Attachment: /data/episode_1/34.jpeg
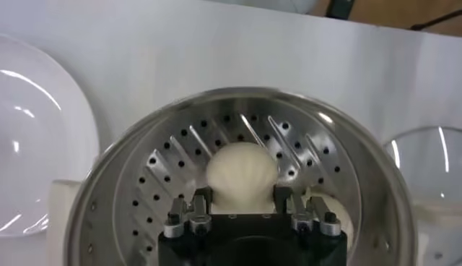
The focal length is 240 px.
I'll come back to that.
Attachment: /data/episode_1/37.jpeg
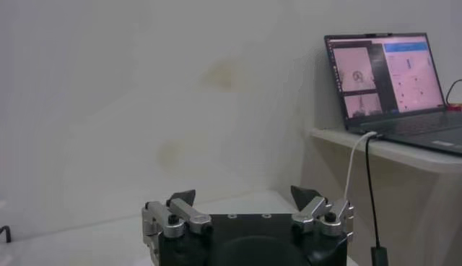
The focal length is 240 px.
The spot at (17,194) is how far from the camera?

Around 50.6 centimetres

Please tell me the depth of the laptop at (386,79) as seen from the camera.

Around 67.4 centimetres

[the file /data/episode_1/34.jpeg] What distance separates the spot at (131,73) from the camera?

Around 37.6 centimetres

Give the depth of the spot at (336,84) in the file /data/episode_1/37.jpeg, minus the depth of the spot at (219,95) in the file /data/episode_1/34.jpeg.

45.2 centimetres

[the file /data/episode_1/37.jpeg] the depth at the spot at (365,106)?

Around 63.7 centimetres

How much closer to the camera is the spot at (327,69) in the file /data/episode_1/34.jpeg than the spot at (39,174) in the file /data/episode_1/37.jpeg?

11.6 centimetres

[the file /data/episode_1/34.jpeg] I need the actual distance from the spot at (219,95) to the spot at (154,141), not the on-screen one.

Around 10.6 centimetres

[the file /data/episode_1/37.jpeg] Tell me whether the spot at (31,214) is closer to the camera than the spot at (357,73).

Yes

